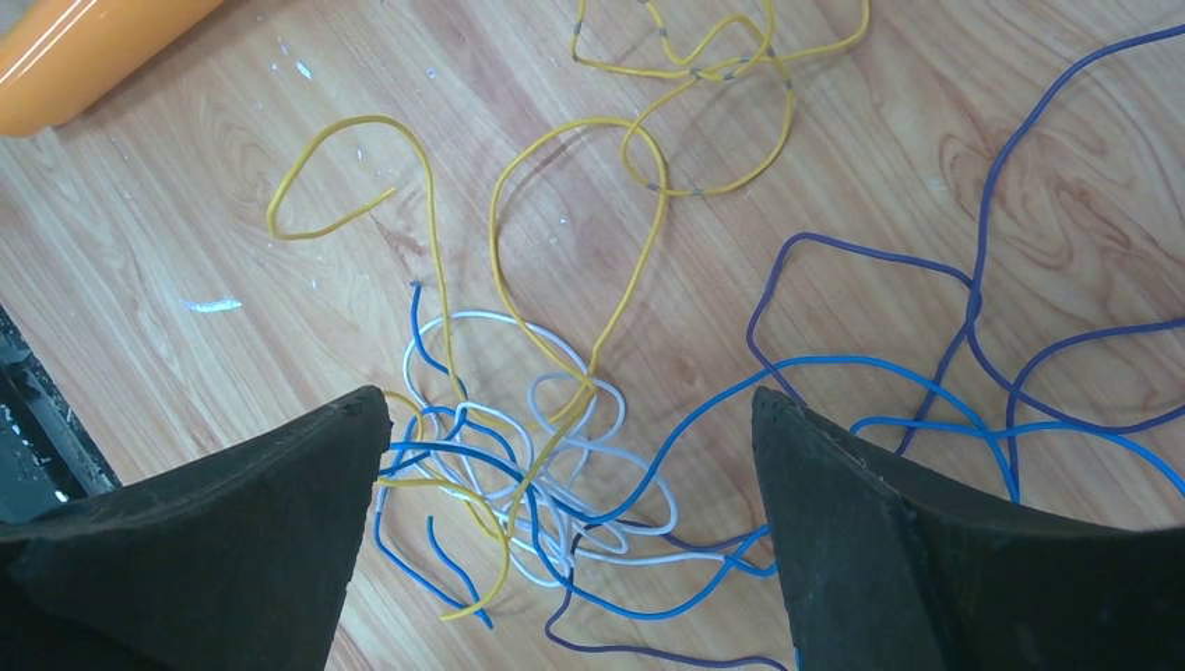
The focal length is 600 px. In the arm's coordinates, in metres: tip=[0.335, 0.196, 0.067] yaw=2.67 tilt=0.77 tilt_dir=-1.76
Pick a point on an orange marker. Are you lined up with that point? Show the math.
Orange marker: at (80, 42)
Going straight down, the gripper lands at: (614, 363)
Gap right in the picture ≈ -0.190 m
Gap up in the picture ≈ 0.114 m
Picture right, in the arm's axes = (cos(yaw), sin(yaw)) = (cos(2.67), sin(2.67)) = (-0.891, 0.454)
Picture up, in the arm's axes = (-sin(yaw), cos(yaw)) = (-0.454, -0.891)
Move = gap right × picture right + gap up × picture up = -0.190 × (-0.891, 0.454) + 0.114 × (-0.454, -0.891) = (0.118, -0.188) m
New position = tip + move = (0.335, 0.196) + (0.118, -0.188) = (0.453, 0.008) m
Length of the move = √(0.118² + (-0.188)²) = 0.222 m
Lined up (within 0.02 m)? 0.222 ≥ 0.02, so no
